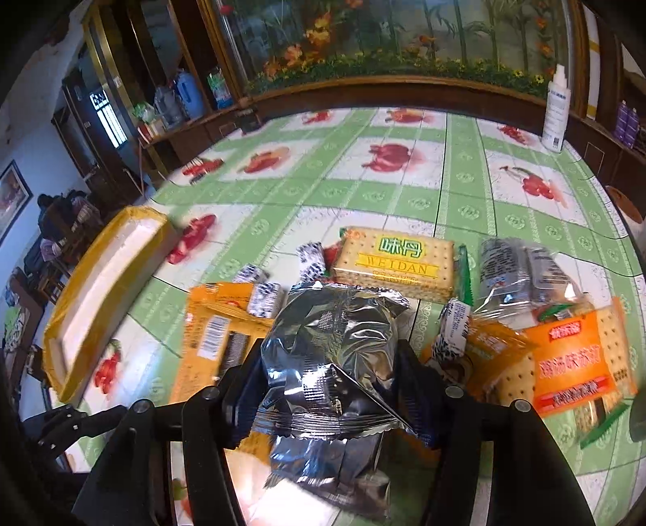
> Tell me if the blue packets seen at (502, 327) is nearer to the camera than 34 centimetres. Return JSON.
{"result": null}
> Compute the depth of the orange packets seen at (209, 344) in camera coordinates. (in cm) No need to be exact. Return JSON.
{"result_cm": 14}
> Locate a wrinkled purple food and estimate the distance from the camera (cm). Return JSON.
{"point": null, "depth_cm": null}
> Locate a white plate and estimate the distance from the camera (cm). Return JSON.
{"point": null, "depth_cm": null}
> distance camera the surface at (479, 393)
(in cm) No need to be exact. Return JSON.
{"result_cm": 10}
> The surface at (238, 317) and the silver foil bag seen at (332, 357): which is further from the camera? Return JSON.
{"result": "surface at (238, 317)"}
